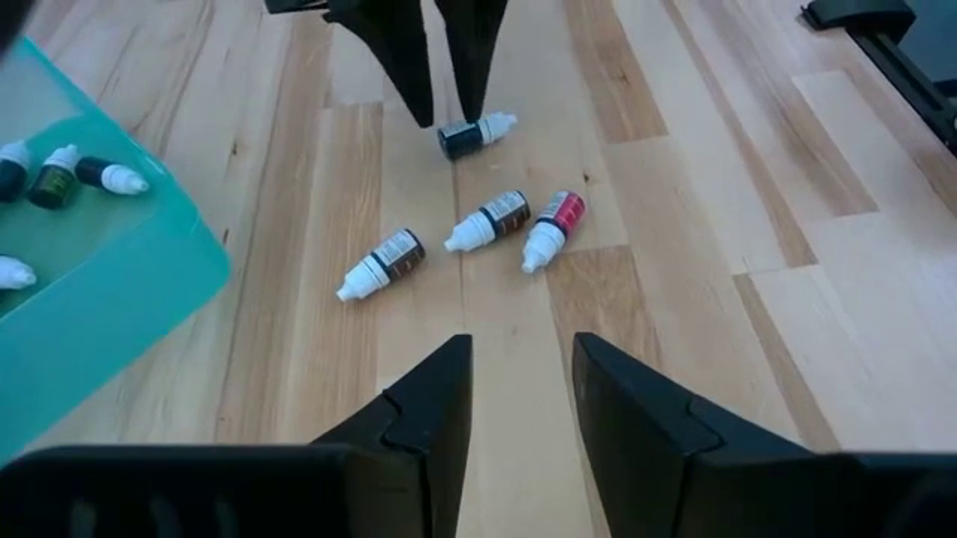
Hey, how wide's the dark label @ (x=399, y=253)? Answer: Approx. 22 millimetres
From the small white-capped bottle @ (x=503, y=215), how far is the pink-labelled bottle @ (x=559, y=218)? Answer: Approx. 29 millimetres
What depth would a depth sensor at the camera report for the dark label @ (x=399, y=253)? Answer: Approx. 245 millimetres
